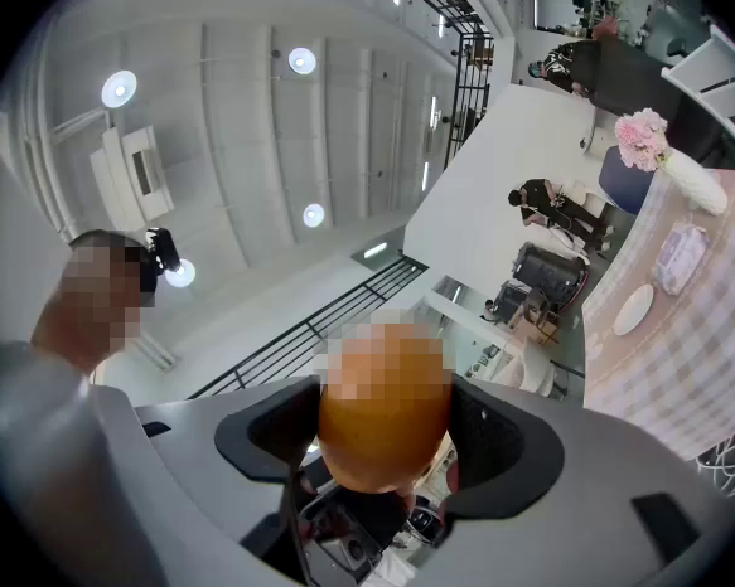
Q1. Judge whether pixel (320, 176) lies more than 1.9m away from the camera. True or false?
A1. true

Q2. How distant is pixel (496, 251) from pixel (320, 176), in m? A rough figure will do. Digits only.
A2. 4.4

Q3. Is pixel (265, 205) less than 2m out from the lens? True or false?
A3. false

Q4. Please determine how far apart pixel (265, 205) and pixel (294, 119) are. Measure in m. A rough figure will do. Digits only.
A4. 2.1

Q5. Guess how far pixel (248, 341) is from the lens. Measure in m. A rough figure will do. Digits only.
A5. 2.8

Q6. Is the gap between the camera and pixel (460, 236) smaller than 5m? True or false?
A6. true

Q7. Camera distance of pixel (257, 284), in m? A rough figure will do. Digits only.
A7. 3.8

